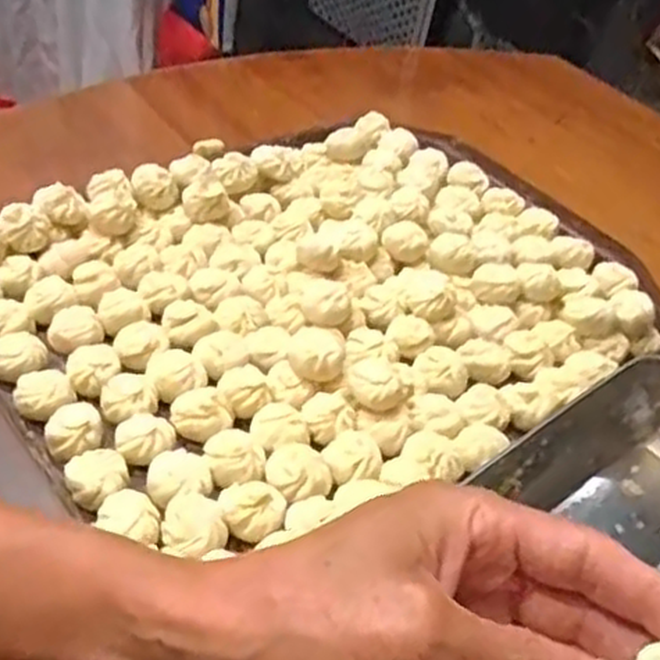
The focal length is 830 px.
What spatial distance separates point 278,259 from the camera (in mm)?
496

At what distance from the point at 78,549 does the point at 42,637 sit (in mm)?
29

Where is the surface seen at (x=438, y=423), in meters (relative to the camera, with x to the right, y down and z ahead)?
(0.054, 0.047, 0.426)

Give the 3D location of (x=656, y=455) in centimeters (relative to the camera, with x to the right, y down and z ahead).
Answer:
(17.6, 6.8, 46.5)

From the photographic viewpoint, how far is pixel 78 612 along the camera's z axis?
252mm

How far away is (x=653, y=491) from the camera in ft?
1.471

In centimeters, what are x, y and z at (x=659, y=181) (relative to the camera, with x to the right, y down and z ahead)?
(27.3, -12.4, 71.9)

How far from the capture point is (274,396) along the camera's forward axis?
41.8cm

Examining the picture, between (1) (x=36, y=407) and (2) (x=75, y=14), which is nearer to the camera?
(1) (x=36, y=407)

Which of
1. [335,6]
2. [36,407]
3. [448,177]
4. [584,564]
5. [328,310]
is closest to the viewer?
[584,564]

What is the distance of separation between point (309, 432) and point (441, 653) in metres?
0.190

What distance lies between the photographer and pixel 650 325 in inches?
20.11

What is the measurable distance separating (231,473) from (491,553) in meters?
0.152

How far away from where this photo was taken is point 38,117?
1.938ft

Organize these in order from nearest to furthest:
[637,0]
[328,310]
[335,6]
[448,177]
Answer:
1. [328,310]
2. [448,177]
3. [637,0]
4. [335,6]

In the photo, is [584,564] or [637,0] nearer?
[584,564]

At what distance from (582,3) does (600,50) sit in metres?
0.061

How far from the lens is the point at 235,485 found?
373 mm

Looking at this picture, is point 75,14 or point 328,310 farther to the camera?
point 75,14

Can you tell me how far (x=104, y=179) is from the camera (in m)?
0.505

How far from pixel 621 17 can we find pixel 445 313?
2.342ft

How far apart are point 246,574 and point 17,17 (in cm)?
149.7

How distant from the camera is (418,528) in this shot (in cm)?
25.2
